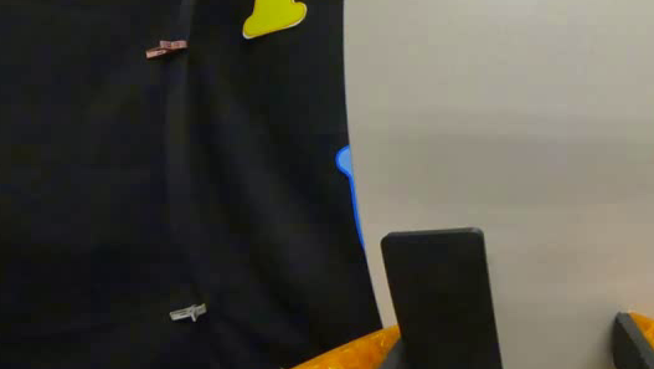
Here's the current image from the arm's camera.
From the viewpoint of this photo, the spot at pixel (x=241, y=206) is 87 cm away.
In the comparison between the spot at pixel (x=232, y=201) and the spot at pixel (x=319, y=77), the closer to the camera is the spot at pixel (x=319, y=77).
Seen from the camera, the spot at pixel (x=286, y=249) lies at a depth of 82 cm.
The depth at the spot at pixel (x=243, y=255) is 88 cm.
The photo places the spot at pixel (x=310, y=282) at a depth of 80 cm.
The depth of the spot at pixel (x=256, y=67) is 82 cm.
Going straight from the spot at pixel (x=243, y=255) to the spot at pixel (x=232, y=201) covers 13 cm.
